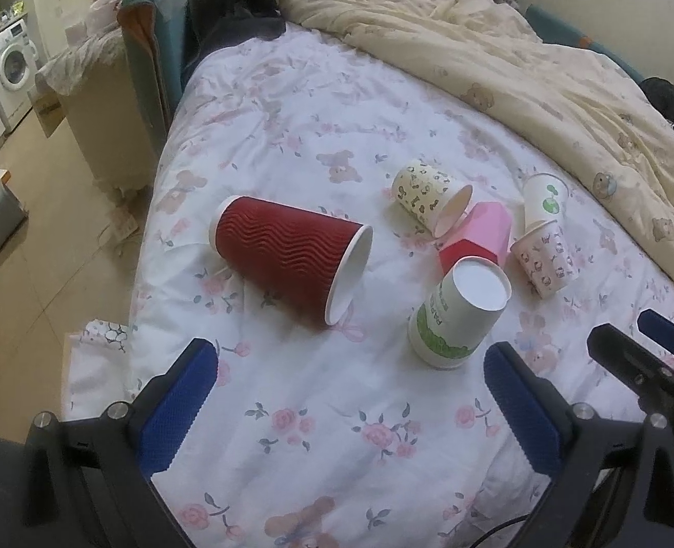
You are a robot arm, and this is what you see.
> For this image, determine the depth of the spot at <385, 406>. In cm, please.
23.9 centimetres.
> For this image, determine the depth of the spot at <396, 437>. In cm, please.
22.2 centimetres.
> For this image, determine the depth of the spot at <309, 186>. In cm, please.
36.0 centimetres.
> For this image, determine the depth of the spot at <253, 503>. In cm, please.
17.3 centimetres.
